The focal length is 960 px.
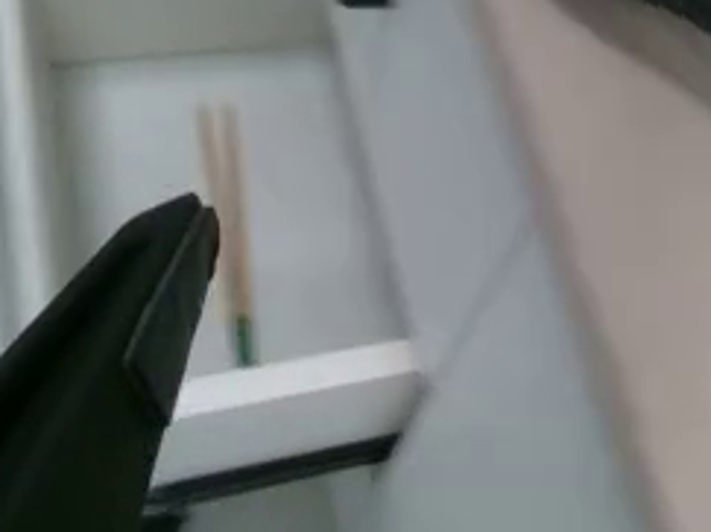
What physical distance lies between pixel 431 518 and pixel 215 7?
0.375 metres

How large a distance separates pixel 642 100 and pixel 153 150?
0.492 metres

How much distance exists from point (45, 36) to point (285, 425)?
1.034 ft

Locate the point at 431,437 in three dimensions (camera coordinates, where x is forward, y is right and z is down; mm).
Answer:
(493, 40, 88)

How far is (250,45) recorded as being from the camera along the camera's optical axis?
0.699 m

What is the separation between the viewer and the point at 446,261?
40.1 cm

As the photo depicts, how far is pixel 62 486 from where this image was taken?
84 millimetres

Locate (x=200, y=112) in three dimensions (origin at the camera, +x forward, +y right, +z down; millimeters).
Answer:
(679, -102, -104)

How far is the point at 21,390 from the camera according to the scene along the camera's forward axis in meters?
0.088

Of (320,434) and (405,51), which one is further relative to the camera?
(320,434)

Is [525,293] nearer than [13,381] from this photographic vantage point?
No

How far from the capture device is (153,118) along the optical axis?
67.6 cm

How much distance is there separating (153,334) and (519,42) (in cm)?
15.7

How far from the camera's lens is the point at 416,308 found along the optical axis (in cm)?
47.2

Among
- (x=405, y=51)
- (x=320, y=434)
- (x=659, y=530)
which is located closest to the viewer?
(x=659, y=530)

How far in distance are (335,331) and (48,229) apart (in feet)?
0.564

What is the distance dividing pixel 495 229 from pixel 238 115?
379 millimetres

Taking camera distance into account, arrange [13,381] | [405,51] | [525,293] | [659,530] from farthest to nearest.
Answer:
1. [405,51]
2. [525,293]
3. [659,530]
4. [13,381]

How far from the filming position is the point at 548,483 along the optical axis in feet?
1.063

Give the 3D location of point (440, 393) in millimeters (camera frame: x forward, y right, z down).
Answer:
(455, 41, 60)

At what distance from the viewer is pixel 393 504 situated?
0.626 metres

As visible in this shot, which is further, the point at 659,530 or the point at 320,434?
the point at 320,434

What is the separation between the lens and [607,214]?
0.685 feet
